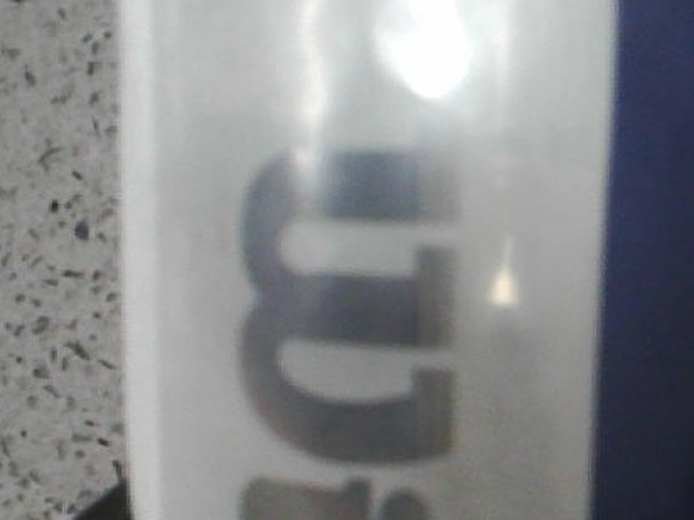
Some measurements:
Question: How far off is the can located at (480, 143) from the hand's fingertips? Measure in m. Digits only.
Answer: 0.069

